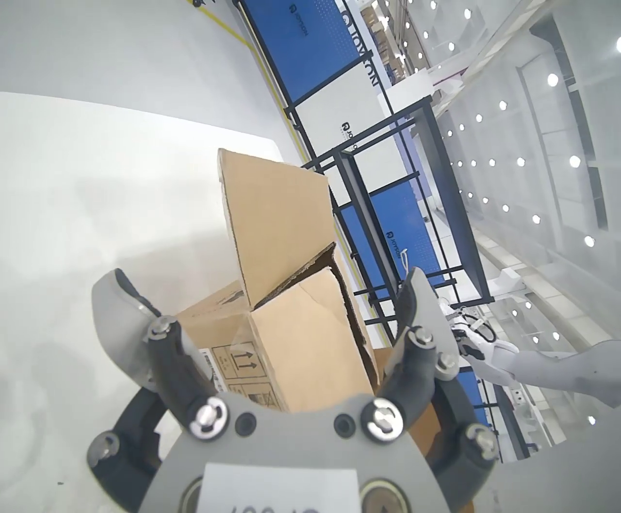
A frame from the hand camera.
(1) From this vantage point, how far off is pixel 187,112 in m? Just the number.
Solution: 1.40
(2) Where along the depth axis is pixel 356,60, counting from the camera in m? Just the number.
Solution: 2.37
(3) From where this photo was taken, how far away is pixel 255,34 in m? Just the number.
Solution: 2.66
